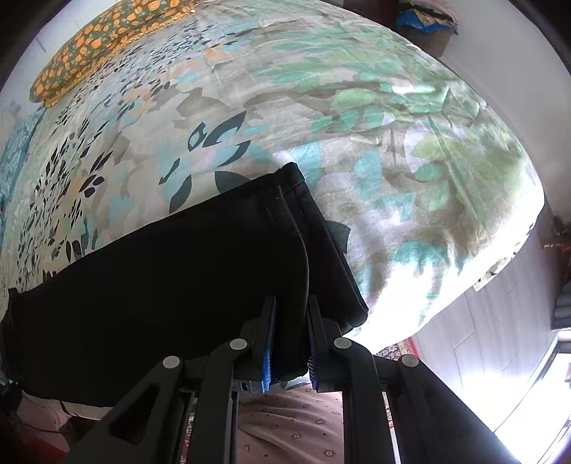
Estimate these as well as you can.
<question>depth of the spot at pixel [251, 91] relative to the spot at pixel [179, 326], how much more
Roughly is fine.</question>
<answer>Around 9cm.</answer>
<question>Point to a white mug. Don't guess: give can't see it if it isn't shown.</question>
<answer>can't see it</answer>
